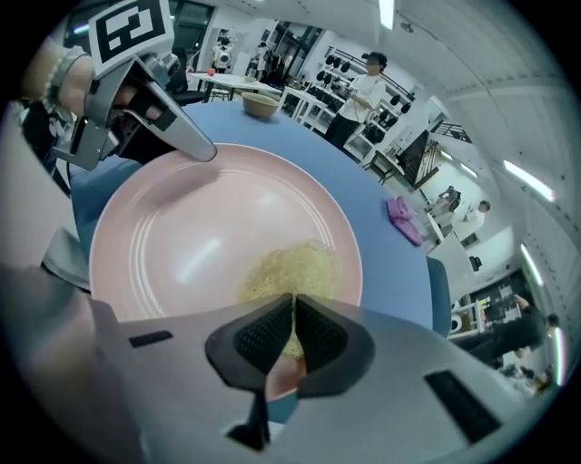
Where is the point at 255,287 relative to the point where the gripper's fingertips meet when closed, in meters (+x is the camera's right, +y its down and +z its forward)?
(-0.030, 0.004, 0.017)

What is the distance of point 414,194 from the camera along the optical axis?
3612 millimetres

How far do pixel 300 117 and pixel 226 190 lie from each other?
3326 mm

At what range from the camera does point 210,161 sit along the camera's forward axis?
0.475 feet

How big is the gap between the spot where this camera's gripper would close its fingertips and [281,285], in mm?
14

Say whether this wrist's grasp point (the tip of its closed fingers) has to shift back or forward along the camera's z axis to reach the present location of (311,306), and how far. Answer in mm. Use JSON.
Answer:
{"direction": "back", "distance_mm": 22}

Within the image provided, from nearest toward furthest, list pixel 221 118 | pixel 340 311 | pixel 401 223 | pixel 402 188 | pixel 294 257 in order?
pixel 340 311 → pixel 294 257 → pixel 221 118 → pixel 401 223 → pixel 402 188

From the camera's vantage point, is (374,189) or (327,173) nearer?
(327,173)

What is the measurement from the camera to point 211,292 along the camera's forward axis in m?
0.101

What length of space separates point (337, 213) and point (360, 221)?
0.105 m

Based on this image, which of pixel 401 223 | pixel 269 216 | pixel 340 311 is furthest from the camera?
pixel 401 223

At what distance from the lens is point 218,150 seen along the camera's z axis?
145mm

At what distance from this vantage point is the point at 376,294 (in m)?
0.174

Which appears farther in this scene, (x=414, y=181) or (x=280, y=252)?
(x=414, y=181)

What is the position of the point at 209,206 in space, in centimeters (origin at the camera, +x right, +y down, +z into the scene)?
(-9.4, -2.5, 13.7)

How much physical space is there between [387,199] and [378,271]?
0.932ft

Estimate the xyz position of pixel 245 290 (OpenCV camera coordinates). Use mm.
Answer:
(-48, 61, 124)

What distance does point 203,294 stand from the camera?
0.097 metres

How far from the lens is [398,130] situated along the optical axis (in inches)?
80.90

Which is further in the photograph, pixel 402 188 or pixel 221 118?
pixel 402 188

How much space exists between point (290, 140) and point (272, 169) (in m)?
0.184

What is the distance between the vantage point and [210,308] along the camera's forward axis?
0.095 metres

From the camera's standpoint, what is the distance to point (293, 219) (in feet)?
0.568

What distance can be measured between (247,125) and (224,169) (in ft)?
0.651

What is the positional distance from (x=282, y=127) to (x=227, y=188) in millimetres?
301

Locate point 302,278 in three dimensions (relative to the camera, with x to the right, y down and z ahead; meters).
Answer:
(0.008, 0.046, 0.120)

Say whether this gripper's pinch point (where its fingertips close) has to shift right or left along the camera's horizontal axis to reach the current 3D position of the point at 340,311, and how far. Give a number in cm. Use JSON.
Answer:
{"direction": "right", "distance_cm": 3.6}
